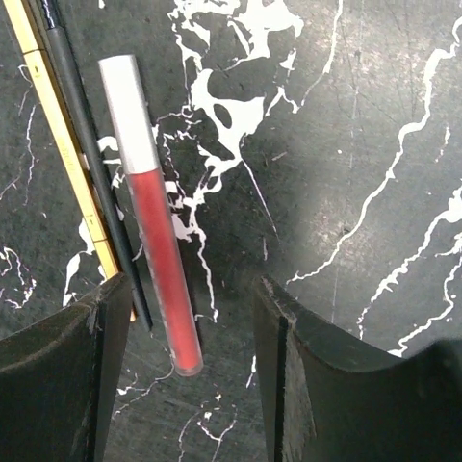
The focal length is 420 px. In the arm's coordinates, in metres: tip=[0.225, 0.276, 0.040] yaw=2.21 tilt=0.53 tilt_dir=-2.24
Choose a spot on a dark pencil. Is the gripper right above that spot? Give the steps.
Dark pencil: at (64, 63)
Where the gripper would land: (200, 255)
Gap right in the picture ≈ -0.048 m
Gap up in the picture ≈ 0.074 m
Picture right, in the arm's axes = (cos(yaw), sin(yaw)) = (cos(2.21), sin(2.21)) = (-0.597, 0.803)
Picture up, in the arm's axes = (-sin(yaw), cos(yaw)) = (-0.803, -0.597)
Move = gap right × picture right + gap up × picture up = -0.048 × (-0.597, 0.803) + 0.074 × (-0.803, -0.597) = (-0.031, -0.083) m
Target = tip + move = (0.225, 0.276) + (-0.031, -0.083) = (0.194, 0.193) m
Distance to move = √((-0.031)² + (-0.083)²) = 0.089 m
Lined up (within 0.02 m)? 0.089 ≥ 0.02, so no
